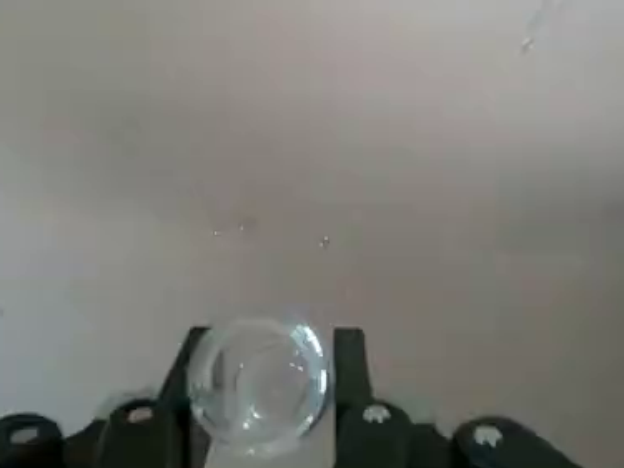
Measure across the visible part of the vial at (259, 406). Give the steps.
Actual size ≈ 2.8 cm
Opposite edges: (259, 318), (259, 457)
Size in the image = 457 - 318 = 139 px
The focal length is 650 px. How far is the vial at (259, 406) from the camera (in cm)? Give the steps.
Distance = focal length × actual size / size in the image = 650 × 2.8 / 139 = 13.1 cm
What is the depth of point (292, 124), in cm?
30.9
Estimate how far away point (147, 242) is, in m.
0.302
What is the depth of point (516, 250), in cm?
29.6
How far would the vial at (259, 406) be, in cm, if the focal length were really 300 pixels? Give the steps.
Distance = focal length × actual size / size in the image = 300 × 2.8 / 139 = 6.0 cm
